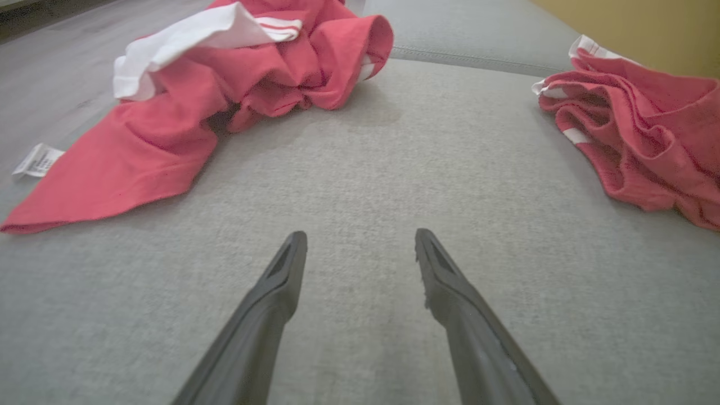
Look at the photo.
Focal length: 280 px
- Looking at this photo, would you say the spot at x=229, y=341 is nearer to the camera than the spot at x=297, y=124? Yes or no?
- yes
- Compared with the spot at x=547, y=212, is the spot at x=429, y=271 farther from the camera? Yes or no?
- no
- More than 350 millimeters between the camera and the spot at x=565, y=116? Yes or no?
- no
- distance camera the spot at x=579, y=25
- about 731 millimeters
